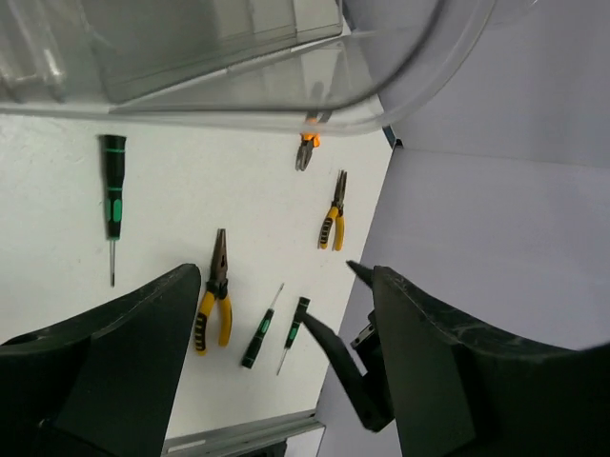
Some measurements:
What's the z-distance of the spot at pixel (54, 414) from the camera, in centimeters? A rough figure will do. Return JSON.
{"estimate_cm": 6}
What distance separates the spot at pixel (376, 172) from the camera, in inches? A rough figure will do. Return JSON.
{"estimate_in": 35}
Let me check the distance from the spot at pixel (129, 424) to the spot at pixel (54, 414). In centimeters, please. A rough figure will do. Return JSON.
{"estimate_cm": 3}
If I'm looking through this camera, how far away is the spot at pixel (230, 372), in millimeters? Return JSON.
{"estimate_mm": 558}
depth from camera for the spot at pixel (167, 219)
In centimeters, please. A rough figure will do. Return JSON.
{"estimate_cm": 41}
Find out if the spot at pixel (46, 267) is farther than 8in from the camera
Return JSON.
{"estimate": true}
